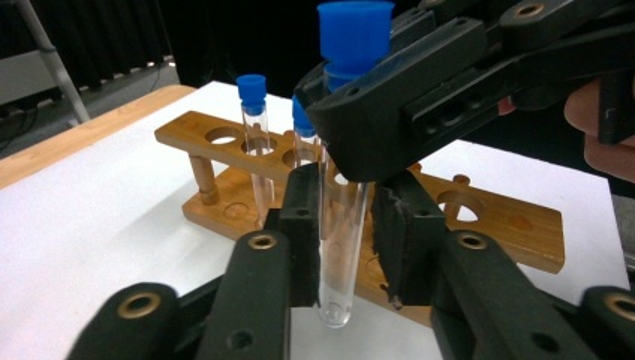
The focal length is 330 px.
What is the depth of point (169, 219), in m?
0.272
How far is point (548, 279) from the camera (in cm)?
22.6
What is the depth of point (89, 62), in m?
1.866
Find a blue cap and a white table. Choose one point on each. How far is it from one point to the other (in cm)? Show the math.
Blue cap: pixel (355, 33), depth ≈ 5.8 cm
White table: pixel (92, 218), depth ≈ 27.4 cm
Difference across the image ≈ 20.6 cm
Depth difference = 27.4 - 5.8 = 21.6 cm
Total distance = √(difference across the image² + depth difference²) = √(20.6² + 21.6²) = 29.8 cm
